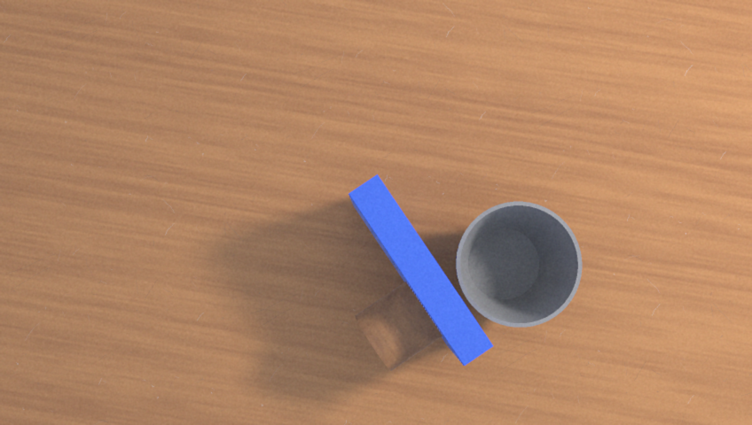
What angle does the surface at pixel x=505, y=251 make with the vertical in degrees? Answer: 90°
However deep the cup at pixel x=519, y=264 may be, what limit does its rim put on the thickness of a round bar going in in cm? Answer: 7.3 cm
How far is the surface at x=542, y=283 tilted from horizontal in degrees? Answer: 73°
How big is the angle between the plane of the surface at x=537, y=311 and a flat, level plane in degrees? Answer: 79°
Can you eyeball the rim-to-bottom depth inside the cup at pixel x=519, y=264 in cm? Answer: 5.2 cm
